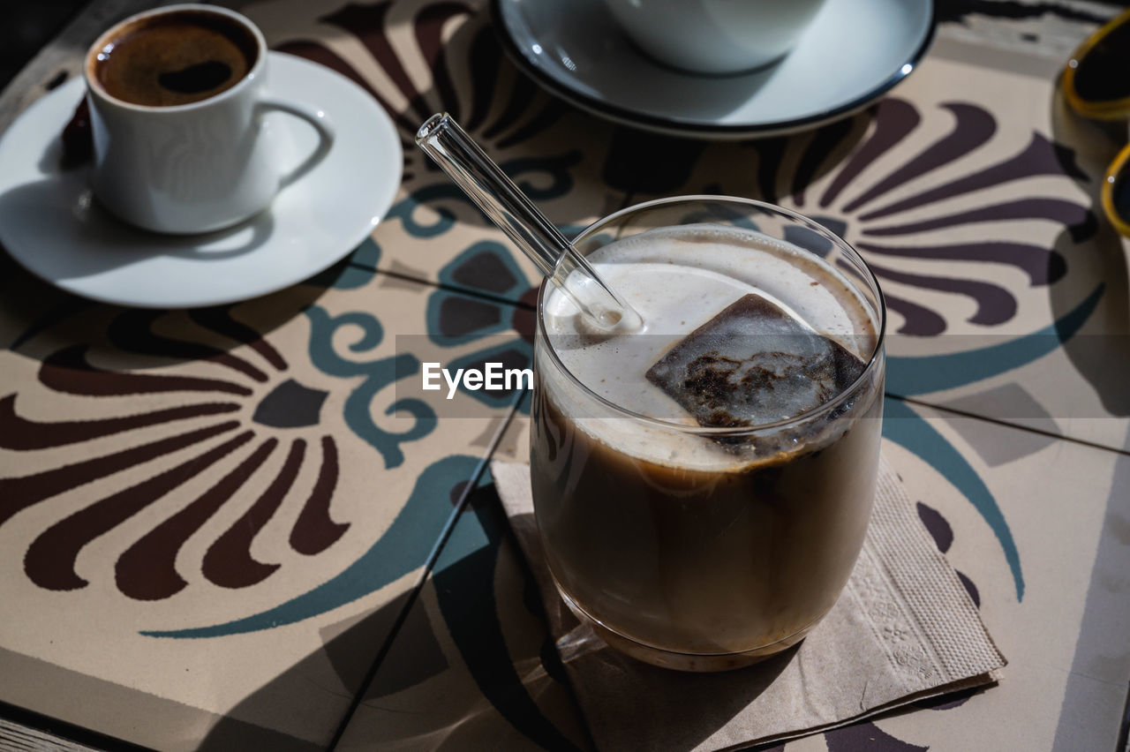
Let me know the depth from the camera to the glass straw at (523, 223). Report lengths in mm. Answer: 380 millimeters
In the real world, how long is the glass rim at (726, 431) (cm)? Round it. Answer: 8 centimeters
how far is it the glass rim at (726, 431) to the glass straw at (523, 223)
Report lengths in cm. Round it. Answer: 8 centimeters
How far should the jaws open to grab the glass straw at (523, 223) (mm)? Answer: 9 millimeters
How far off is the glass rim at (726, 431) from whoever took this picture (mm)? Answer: 330 millimeters
